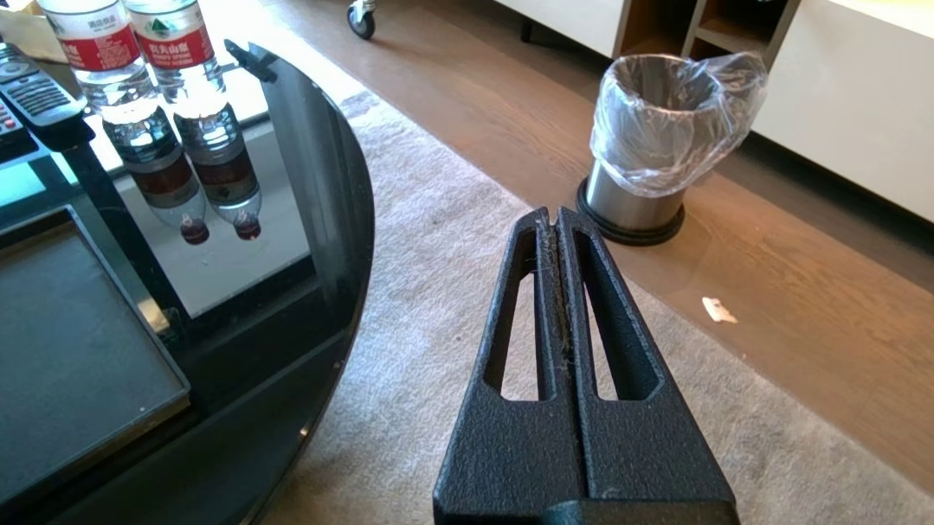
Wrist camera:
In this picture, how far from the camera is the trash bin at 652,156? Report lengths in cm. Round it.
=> 96 centimetres
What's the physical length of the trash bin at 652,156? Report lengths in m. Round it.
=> 0.35 metres
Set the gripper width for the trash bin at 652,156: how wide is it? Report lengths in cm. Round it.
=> 23 centimetres
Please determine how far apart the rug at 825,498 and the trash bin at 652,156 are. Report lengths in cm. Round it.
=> 58 centimetres
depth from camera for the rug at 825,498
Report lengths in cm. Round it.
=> 82 centimetres
